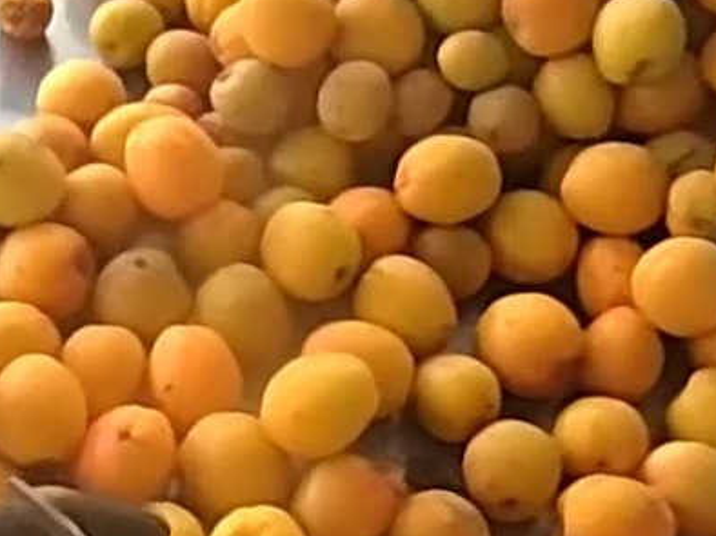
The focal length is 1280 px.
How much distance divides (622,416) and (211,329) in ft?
0.58

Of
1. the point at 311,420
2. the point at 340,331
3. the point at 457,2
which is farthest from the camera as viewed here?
the point at 457,2

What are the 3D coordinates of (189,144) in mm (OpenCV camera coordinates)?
(-77, -56, 579)

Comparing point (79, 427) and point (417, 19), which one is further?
point (417, 19)

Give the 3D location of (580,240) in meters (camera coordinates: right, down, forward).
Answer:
(0.104, -0.013, 0.616)

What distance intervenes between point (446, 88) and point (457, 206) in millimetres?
62

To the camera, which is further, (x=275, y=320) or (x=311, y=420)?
(x=275, y=320)

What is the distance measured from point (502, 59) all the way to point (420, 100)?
45 millimetres

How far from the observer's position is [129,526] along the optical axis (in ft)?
1.10

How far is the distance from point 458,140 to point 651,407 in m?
0.15

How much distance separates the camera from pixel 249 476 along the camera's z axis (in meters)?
0.51

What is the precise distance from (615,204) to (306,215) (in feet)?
0.48

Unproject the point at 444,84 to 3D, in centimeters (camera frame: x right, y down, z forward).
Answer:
(4.1, -8.8, 62.1)

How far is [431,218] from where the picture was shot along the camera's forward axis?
596 mm

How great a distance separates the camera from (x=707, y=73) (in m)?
0.63

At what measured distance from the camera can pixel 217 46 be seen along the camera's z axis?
0.66 meters

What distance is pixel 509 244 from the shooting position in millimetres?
608

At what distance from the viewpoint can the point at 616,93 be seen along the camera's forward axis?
62.3 cm

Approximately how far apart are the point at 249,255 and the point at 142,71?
0.475 ft

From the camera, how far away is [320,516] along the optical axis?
0.50m

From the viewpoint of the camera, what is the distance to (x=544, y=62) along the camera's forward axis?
62.4cm

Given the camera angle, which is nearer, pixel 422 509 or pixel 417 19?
pixel 422 509

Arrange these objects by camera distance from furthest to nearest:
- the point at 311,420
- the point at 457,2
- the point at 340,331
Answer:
1. the point at 457,2
2. the point at 340,331
3. the point at 311,420
